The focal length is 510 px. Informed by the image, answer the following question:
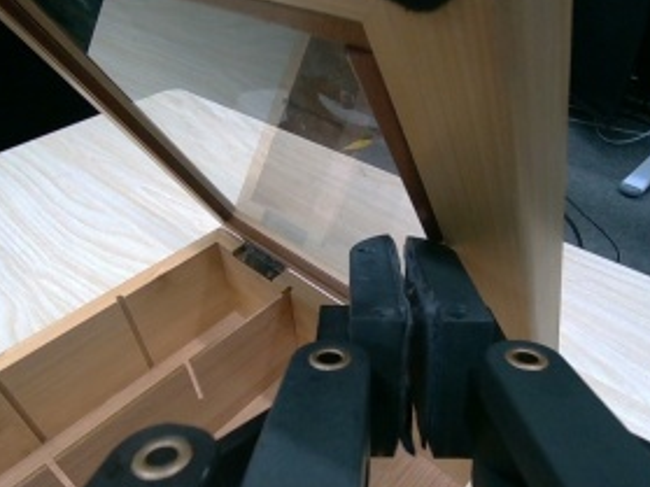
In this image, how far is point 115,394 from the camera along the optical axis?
0.324 m

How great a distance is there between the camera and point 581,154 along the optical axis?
6.060 feet

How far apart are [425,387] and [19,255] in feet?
1.535

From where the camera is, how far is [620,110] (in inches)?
83.28

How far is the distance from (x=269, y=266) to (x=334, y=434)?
0.841 ft

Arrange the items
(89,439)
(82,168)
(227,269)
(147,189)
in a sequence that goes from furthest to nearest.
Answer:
(82,168) > (147,189) > (227,269) > (89,439)

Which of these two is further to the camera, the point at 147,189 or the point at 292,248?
the point at 147,189

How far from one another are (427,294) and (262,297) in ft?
0.813

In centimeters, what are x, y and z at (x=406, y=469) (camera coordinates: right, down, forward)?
(4.6, 12.8, 28.3)

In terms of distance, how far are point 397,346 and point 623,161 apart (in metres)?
2.054

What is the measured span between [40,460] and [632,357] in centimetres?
37.6

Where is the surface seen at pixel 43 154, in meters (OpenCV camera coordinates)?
(-0.321, -0.101, 0.592)

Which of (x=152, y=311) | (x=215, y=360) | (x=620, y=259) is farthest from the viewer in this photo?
(x=620, y=259)

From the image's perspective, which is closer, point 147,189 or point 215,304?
point 215,304

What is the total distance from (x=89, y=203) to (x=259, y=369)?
30.3 centimetres

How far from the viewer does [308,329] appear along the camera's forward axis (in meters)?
0.305

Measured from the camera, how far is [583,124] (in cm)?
203.0

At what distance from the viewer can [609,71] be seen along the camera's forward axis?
6.191ft

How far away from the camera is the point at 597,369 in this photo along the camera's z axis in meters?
0.327

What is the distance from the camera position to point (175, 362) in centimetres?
34.1

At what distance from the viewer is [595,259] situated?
0.411m

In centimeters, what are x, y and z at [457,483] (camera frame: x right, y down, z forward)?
(7.4, 13.3, 27.4)
